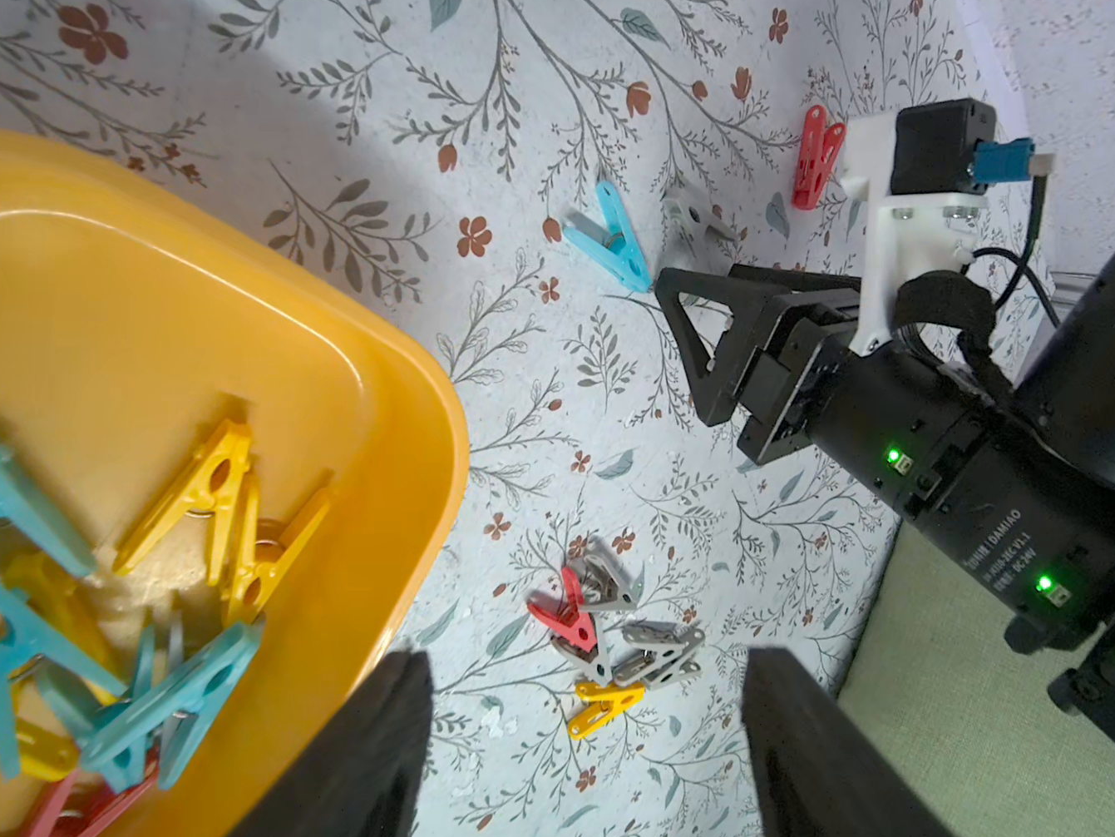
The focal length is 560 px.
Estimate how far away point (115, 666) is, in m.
0.189
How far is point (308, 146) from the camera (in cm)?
19.8
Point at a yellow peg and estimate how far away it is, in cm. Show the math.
Pixel: (33, 573)
Endpoints: (14, 558), (111, 648)
Span in pixels = √((111 - 14)² + (648 - 558)²) = 132 px
Actual span ≈ 4.3 cm
Depth = focal length × actual span / span in pixels = 560 × 4.3 / 132 = 18.2 cm
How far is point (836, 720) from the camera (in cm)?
7.2
